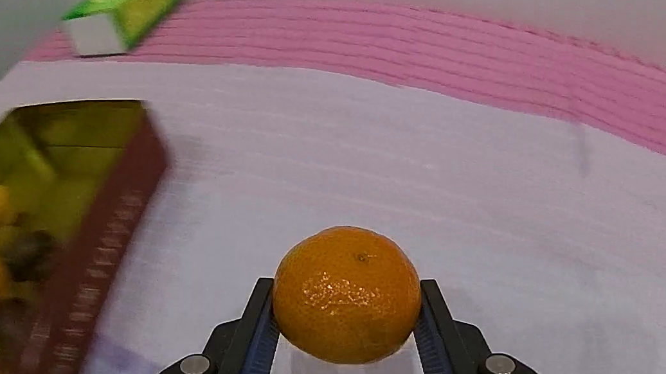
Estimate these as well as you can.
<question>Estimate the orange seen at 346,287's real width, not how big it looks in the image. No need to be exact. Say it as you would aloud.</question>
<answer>Four centimetres</answer>
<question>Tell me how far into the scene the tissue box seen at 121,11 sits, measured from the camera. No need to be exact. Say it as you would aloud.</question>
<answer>Thirty-five centimetres</answer>
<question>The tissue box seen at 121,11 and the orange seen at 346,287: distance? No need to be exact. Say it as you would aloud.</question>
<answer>Forty-one centimetres</answer>
